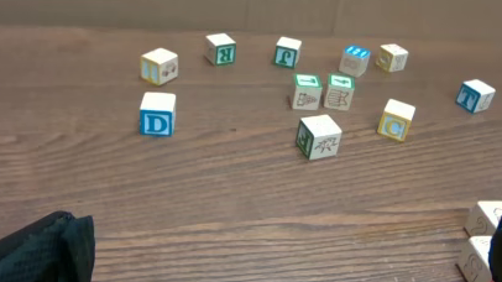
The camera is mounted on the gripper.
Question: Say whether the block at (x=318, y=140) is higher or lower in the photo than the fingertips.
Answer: Higher.

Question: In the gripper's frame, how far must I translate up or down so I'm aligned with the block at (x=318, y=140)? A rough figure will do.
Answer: Down by 131 millimeters.

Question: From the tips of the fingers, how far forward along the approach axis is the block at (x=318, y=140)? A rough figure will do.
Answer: 246 millimeters.

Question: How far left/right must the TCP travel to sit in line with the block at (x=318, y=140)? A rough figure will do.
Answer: Right by 39 millimeters.

